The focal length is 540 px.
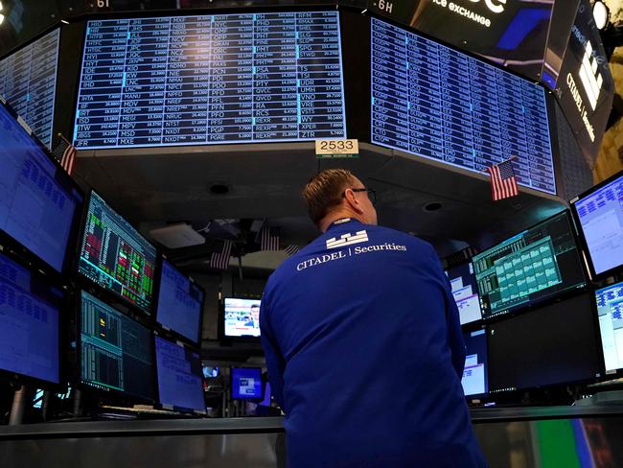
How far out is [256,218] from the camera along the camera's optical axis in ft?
13.3

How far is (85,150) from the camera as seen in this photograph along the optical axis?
317 cm

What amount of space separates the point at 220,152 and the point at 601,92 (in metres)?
4.53

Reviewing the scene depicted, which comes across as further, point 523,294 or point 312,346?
point 523,294

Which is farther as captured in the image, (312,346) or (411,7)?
(411,7)

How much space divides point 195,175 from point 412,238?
2.11 m

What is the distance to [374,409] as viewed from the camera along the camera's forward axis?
1183 mm

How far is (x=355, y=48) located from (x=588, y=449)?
2.65 meters

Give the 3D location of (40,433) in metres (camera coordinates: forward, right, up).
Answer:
(1.34, -0.67, -0.49)

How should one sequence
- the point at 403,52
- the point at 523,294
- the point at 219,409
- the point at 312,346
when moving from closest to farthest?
the point at 312,346 < the point at 523,294 < the point at 403,52 < the point at 219,409

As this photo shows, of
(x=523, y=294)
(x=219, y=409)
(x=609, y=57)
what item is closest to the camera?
(x=523, y=294)

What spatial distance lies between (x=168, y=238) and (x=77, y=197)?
1911mm

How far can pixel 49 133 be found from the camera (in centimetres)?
325

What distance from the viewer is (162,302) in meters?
3.11

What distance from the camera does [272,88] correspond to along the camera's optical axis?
10.9 ft

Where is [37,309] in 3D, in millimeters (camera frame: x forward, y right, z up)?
(1944, -982, -270)

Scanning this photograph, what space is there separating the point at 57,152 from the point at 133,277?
3.11 ft

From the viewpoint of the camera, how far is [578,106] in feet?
16.2

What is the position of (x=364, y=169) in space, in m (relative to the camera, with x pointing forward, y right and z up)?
(3.36, 0.33, 0.40)

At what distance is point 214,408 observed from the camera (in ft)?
15.8

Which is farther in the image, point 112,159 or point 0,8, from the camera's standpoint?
point 0,8

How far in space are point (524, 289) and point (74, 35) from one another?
10.4 feet

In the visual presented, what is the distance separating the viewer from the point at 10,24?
3.78 m
